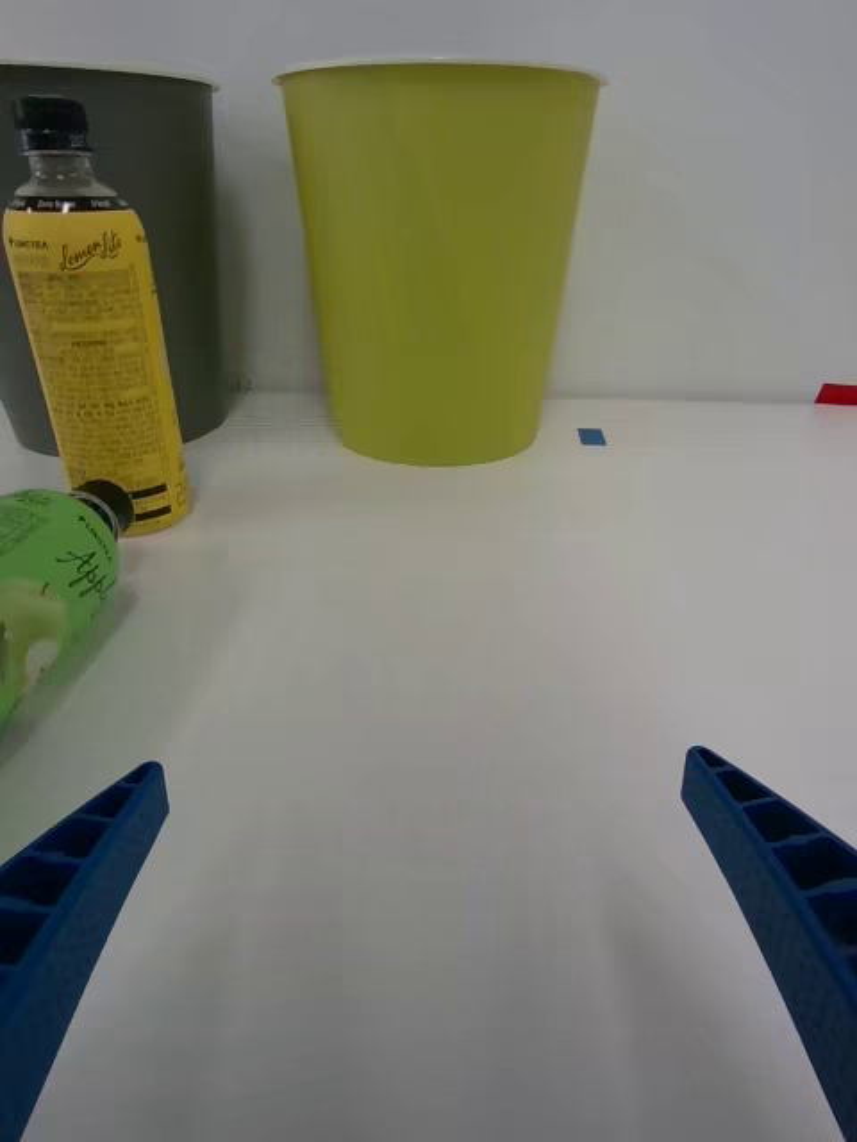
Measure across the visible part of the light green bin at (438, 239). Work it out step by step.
Real size: about 22.7 cm
Opposite edges: (422, 464), (439, 63)
Size in the image = sqrt((439 - 422)^2 + (464 - 63)^2) = 401 px
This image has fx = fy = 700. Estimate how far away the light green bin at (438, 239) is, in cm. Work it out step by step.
Depth = focal length * real size / size in the image = 700 * 22.7 / 401 = 39.6 cm
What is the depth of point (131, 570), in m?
0.36
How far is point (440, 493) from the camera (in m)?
0.45
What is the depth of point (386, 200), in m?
0.40
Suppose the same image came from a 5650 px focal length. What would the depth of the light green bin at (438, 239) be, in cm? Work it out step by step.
Depth = focal length * real size / size in the image = 5650 * 22.7 / 401 = 319.8 cm
